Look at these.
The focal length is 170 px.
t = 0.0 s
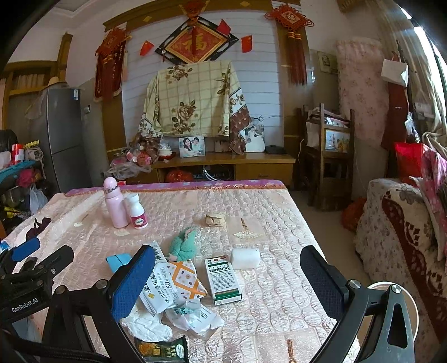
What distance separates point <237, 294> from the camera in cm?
25.9
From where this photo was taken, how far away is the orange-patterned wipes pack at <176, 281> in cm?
26.4
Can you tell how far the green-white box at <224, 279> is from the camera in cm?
28.8
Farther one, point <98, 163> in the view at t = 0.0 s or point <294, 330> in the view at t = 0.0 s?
point <98, 163> in the view at t = 0.0 s
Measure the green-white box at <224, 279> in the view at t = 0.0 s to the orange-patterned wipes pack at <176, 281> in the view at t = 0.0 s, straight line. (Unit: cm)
8.5
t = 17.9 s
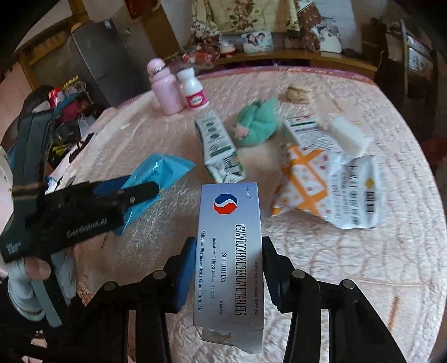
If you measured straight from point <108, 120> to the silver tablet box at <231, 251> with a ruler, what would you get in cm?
94.4
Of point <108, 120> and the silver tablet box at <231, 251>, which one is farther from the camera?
point <108, 120>
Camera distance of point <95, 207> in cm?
9.3
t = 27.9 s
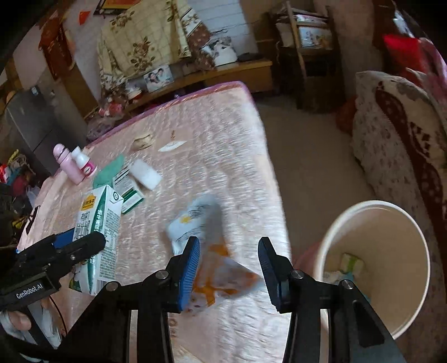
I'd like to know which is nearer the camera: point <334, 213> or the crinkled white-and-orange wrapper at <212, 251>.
crinkled white-and-orange wrapper at <212, 251>
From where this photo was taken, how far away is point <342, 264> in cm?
37.6
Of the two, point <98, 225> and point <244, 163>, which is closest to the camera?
point <98, 225>
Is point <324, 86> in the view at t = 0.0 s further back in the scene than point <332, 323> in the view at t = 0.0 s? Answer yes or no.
yes
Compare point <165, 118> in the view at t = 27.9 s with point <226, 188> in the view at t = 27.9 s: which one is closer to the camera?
point <226, 188> in the view at t = 27.9 s
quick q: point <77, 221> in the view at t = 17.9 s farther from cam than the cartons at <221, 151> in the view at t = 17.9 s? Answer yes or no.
no
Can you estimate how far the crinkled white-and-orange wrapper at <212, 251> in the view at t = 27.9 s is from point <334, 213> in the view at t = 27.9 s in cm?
63.9
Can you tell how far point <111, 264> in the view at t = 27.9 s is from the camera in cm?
13.0
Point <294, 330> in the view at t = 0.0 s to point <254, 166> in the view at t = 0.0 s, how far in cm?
136.2
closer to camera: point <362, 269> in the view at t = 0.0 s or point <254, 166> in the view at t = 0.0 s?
point <362, 269> in the view at t = 0.0 s
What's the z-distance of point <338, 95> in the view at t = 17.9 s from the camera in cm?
28.6
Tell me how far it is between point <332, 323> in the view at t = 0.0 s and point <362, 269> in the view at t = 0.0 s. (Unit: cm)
83.6
